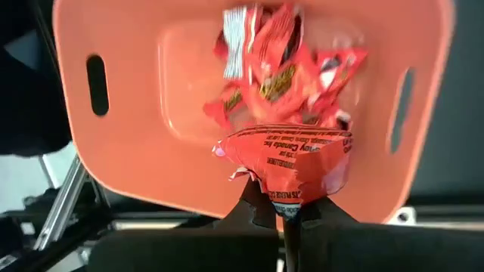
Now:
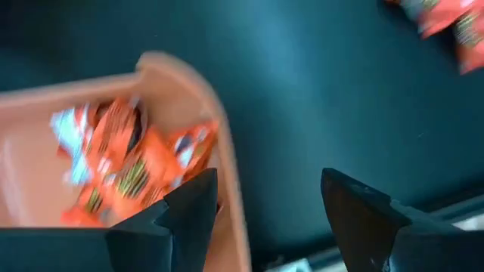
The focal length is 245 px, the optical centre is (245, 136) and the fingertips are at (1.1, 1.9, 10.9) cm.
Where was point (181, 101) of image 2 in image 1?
[333, 22]
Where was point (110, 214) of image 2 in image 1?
[238, 117]
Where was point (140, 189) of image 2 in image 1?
[278, 97]
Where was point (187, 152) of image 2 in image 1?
[331, 73]
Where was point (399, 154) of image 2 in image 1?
out of view
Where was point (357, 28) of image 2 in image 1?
out of view
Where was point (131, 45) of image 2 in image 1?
out of view
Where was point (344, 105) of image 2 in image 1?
out of view
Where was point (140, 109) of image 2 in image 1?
[300, 19]
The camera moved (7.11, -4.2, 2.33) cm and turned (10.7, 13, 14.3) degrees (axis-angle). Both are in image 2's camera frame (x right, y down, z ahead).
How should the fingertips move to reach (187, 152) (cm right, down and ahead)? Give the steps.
Same point in image 1: (331, 73)
Lens distortion: small
Without the rotation = (331, 73) rotated by (-10.7, -13, -14.3) degrees = (260, 110)
Shift in x = 260 - 187 = 73 px
Pixels from centre = 260 - 245 = 15 px
Depth = (focal length · move right - pixels from centre · move ahead) / shift = (245 · 7.11 - 15 · 2.33) / 73 = (1741.95 - 34.95) / 73 = 1707 / 73 = 23.4 cm
Right of the camera = (x - centre x) · depth / focal length = (187 - 245) · 23.4 / 245 = -5.5 cm
Down from the camera = (y - centre y) · depth / focal length = (152 - 136) · 23.4 / 245 = 1.5 cm
Offset = (right, down, depth) - fingertips = (-5.5, 1.5, 23.4) - (1.1, 1.9, 10.9) = (-6.6, -0.4, 12.5) cm
Would closing now pinch that exact spot? no
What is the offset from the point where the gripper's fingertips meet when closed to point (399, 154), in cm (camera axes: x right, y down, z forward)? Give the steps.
Same point in image 1: out of view, so can't triangulate
Depth ≈ 24.8 cm
Right of the camera ≈ 15.8 cm
Down from the camera ≈ 1.8 cm
Offset = (right, down, depth) - fingertips = (15.8, 1.8, 24.8) - (1.1, 1.9, 10.9) = (14.7, -0.1, 13.9) cm
Would closing now pinch that exact spot? no
